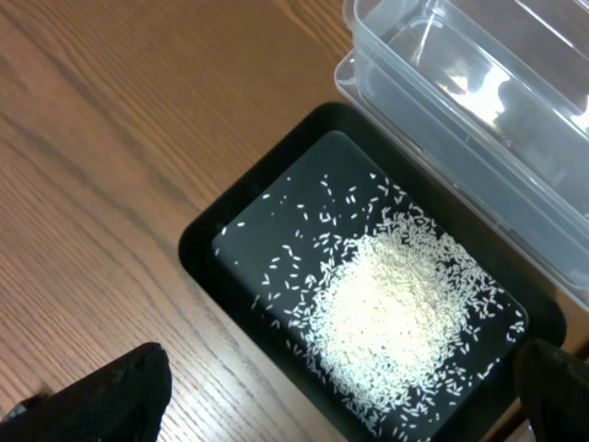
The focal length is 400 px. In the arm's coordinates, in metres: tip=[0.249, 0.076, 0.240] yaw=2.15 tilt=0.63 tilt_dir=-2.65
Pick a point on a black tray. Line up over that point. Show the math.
Black tray: pixel (335, 117)
Where the gripper would land: (320, 310)
Error right in the image ≈ 0.010 m
Error up in the image ≈ 0.170 m
Image right, in the arm's axes = (cos(yaw), sin(yaw)) = (cos(2.15), sin(2.15)) = (-0.547, 0.837)
Image up, in the arm's axes = (-sin(yaw), cos(yaw)) = (-0.837, -0.547)
Move = error right · image right + error up · image up = 0.010 · (-0.547, 0.837) + 0.170 · (-0.837, -0.547) = (-0.148, -0.085) m
Target = tip + move = (0.249, 0.076) + (-0.148, -0.085) = (0.101, -0.009) m
Distance to move = √((-0.148)² + (-0.085)²) = 0.171 m
Lined up already (within 0.02 m)? 0.171 ≥ 0.02, so no
